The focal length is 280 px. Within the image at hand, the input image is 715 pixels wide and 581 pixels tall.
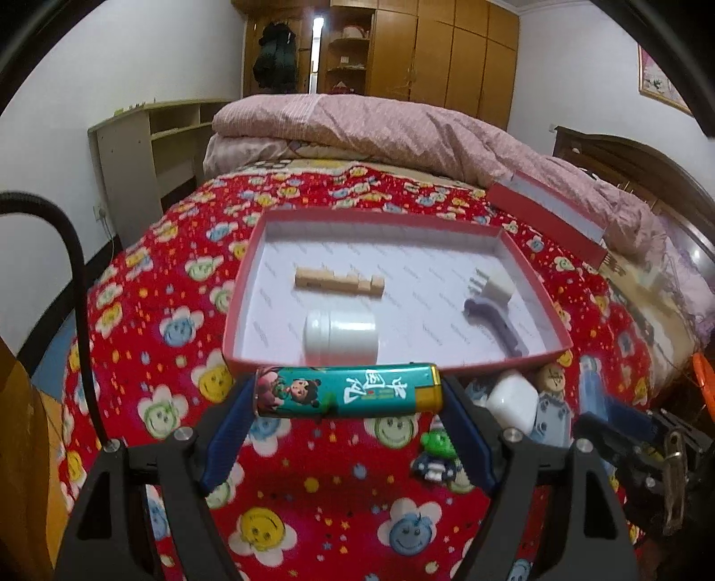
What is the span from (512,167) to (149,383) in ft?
3.088

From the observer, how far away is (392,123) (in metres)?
0.663

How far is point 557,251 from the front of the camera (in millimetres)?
319

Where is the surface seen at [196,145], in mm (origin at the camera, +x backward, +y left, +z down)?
(-1628, 1159, -1243)

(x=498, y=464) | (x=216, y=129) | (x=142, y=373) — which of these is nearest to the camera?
(x=498, y=464)

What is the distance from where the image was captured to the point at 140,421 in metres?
0.139

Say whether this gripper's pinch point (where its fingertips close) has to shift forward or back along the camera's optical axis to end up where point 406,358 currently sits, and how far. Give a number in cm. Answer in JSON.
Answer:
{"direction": "forward", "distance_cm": 6.6}

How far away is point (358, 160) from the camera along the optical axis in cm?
69.5

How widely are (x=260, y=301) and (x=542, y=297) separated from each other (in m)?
0.268

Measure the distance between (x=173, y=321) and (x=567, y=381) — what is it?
363 millimetres

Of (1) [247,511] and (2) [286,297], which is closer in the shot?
(1) [247,511]

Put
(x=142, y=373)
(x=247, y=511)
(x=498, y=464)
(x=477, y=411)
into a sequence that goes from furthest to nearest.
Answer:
(x=142, y=373)
(x=247, y=511)
(x=477, y=411)
(x=498, y=464)

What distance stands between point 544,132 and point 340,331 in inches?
113.33

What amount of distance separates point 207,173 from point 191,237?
584 millimetres

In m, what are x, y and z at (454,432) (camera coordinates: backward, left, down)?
(-0.090, -0.042, 0.048)

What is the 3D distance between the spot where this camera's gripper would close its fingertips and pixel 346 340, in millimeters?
31

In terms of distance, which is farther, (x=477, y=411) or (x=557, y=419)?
(x=557, y=419)

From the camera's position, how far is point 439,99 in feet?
6.920

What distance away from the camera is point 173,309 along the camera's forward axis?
0.668ft

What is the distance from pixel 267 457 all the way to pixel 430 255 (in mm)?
244

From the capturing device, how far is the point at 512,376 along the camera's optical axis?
0.559 feet

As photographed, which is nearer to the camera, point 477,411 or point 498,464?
point 498,464

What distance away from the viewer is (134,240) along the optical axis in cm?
111.0

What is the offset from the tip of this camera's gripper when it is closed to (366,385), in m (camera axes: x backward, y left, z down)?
(0.023, -0.009, -0.002)

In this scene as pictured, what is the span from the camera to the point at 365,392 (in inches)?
4.17

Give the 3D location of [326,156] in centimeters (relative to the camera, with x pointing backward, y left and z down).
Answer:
(-68.4, 5.4, -41.6)

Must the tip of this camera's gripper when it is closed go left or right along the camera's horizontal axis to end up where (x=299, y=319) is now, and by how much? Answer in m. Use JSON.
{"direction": "left", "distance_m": 0.036}
